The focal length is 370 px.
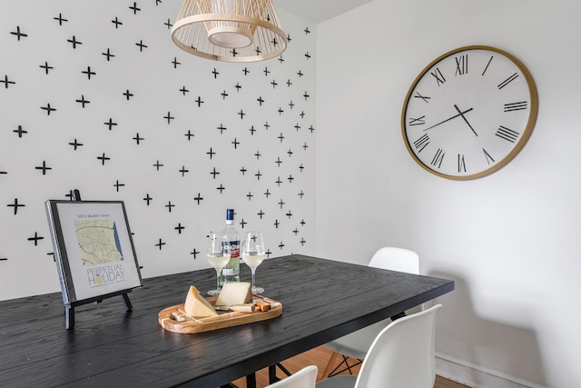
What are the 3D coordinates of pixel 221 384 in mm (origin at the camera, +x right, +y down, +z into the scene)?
(-155, 425, 835)

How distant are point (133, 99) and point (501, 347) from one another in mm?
2475

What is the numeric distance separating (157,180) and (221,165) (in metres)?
0.45

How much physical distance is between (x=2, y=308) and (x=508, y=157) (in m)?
2.33

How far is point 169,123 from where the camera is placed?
7.37ft

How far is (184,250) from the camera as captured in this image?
2.33 meters

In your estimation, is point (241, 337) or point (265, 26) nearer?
point (241, 337)

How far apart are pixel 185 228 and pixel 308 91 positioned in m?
1.52

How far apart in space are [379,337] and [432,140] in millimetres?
1666

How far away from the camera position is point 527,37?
6.48ft

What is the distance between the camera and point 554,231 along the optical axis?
74.8 inches

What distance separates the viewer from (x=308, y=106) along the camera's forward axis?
308 centimetres

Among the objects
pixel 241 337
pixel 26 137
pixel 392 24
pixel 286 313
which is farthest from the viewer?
pixel 392 24

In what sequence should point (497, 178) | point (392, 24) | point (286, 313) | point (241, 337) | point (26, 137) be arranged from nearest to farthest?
point (241, 337), point (286, 313), point (26, 137), point (497, 178), point (392, 24)

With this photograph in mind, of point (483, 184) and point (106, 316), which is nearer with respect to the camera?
point (106, 316)

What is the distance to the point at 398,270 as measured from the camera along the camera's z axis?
208 cm

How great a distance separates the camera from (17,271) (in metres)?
1.75

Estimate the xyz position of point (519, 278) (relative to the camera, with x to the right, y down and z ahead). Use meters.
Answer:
(1.24, 0.46, 2.03)

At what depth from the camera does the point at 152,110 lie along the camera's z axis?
2.17 m

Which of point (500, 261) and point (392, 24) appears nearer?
point (500, 261)

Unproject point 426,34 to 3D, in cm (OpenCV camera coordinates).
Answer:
(87, -102, 240)

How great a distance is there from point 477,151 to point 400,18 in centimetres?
107

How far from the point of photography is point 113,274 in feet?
3.80
